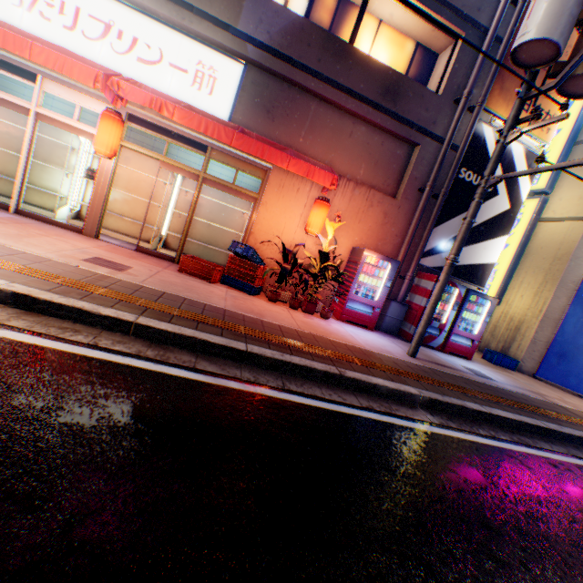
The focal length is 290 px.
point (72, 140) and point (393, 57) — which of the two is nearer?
point (72, 140)

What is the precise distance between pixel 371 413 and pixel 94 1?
32.9 ft

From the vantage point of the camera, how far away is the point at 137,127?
707 centimetres

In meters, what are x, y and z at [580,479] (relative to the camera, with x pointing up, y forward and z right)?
(-2.57, 3.98, 3.95)

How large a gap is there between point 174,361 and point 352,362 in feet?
9.19

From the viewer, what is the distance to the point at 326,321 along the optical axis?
24.3ft

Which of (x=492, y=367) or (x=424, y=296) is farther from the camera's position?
(x=492, y=367)

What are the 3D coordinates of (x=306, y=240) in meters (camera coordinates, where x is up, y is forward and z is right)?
(1.45, 8.23, 0.42)

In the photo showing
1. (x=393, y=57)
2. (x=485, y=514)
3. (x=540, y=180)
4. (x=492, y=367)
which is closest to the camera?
(x=485, y=514)

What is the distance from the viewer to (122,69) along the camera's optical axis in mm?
6816

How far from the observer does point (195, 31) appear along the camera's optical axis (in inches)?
267

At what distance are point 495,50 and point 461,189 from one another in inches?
150

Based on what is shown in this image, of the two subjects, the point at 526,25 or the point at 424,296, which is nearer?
the point at 526,25

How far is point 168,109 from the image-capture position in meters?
6.13

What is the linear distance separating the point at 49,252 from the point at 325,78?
7.35 m

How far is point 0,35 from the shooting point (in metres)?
5.38

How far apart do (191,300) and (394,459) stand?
3831 mm

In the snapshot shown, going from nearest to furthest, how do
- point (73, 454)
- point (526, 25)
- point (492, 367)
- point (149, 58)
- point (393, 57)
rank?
point (73, 454) < point (526, 25) < point (149, 58) < point (393, 57) < point (492, 367)

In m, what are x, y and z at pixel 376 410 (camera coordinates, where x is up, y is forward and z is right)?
(-1.58, 3.87, 1.13)

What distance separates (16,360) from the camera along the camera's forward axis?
242cm

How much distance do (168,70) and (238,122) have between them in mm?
1894

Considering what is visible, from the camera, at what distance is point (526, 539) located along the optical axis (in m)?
2.45

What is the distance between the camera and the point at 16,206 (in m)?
6.94
